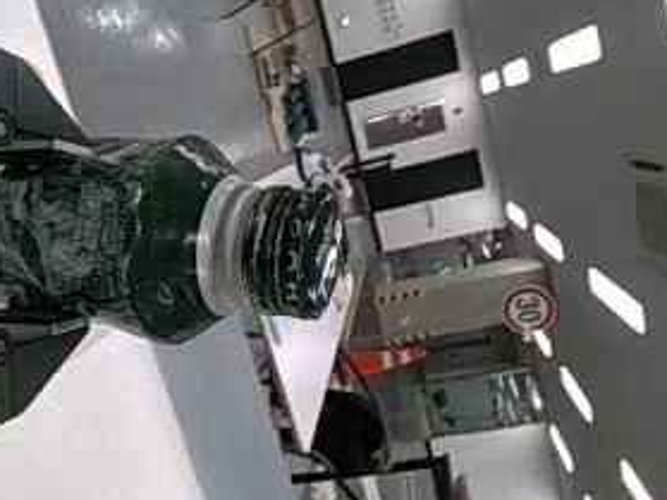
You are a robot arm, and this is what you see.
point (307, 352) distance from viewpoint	1.33m.
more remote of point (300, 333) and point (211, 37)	Point (211, 37).
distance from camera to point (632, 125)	4.07m.
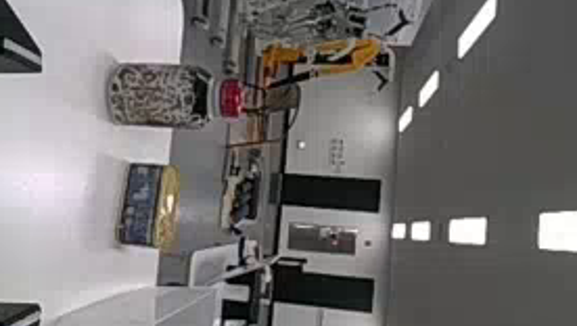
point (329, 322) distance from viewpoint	9.95m.
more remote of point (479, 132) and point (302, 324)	Point (302, 324).
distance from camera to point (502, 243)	4.46m.
